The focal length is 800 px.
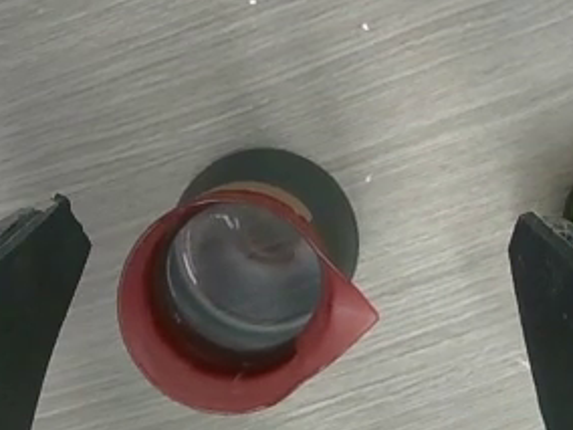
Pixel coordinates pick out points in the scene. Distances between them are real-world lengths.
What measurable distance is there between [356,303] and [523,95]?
160mm

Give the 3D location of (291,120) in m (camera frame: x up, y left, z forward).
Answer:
(0.046, -0.003, 0.381)

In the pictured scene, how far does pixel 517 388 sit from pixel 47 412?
0.760 feet

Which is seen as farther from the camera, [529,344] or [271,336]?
[271,336]

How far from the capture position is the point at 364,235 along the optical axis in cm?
38.5

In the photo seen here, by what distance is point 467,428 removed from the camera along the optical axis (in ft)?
1.292

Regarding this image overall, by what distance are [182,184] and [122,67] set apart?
64mm

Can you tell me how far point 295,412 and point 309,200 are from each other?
0.107 metres

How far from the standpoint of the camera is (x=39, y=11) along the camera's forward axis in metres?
0.383

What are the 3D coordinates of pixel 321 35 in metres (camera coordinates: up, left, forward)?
(0.086, -0.017, 0.374)

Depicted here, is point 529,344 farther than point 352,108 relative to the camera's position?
No

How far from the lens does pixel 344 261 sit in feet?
1.235

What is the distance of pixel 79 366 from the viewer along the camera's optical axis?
404 millimetres

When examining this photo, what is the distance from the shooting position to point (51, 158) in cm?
39.2

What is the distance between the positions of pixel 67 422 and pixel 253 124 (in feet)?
0.575

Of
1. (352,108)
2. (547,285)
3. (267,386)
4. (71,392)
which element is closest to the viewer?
(547,285)

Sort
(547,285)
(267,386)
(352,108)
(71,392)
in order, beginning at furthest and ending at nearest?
(71,392)
(352,108)
(267,386)
(547,285)

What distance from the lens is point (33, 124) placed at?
1.281 ft

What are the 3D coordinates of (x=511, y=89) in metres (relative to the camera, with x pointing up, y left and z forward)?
(0.060, -0.107, 0.371)

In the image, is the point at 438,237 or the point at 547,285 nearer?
the point at 547,285

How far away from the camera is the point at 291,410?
1.310 feet

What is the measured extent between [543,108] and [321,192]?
0.113 meters

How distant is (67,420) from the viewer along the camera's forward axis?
409 mm
